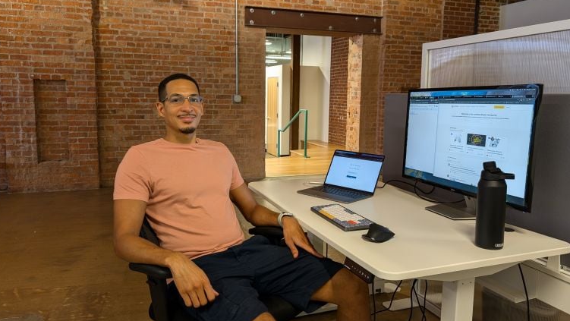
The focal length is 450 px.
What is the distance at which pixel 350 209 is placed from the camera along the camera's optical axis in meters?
1.83

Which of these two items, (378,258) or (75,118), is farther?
(75,118)

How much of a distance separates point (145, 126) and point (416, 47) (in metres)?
4.05

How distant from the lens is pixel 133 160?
168cm

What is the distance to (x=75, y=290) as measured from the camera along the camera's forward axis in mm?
2728

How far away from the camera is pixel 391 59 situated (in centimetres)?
652

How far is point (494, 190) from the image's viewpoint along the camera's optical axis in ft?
4.34

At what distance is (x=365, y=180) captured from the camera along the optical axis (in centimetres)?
208

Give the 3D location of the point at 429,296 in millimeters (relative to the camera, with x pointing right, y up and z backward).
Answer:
(825, -777, -2566)

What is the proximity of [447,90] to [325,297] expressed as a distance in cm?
91

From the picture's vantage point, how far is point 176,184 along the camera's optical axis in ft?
5.59

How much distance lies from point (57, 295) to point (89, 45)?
11.4 ft

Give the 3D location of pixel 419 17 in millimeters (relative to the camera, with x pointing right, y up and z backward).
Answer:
(1978, 2113, -6556)

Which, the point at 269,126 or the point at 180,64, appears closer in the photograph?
the point at 180,64

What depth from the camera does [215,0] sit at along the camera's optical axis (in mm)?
5675

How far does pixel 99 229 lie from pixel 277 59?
8412 millimetres

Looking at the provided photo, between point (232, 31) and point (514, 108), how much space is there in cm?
482

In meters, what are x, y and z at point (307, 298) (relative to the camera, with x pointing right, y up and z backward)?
(0.08, -0.48, -1.57)

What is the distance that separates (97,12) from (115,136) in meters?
1.50

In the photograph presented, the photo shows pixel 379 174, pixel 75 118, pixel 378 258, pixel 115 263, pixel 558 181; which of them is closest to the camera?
pixel 378 258

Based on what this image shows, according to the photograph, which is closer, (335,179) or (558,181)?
(558,181)

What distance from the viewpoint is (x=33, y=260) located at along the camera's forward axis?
319cm

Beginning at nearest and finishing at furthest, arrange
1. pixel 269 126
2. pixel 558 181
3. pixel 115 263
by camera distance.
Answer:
1. pixel 558 181
2. pixel 115 263
3. pixel 269 126
